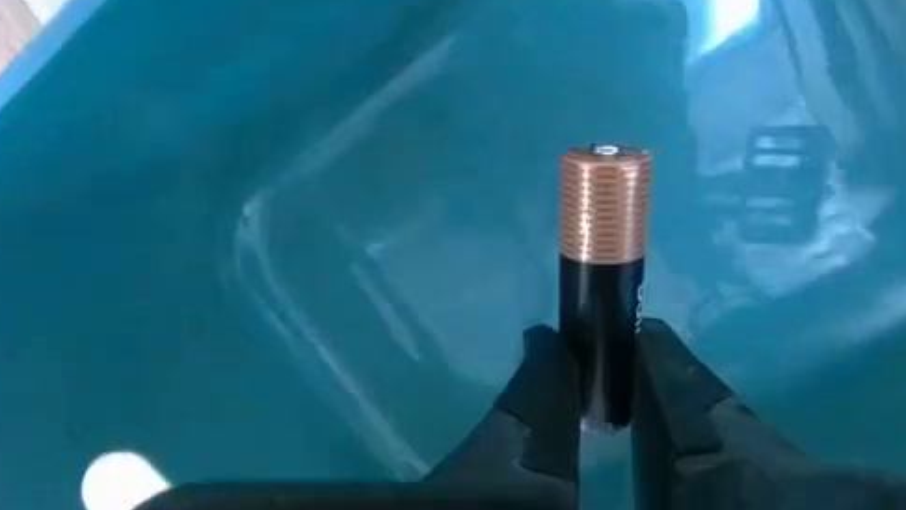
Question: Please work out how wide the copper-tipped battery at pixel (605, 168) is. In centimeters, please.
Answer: 1.2

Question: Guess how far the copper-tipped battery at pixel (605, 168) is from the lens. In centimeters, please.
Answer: 8.7

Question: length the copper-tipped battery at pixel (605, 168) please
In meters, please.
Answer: 0.041

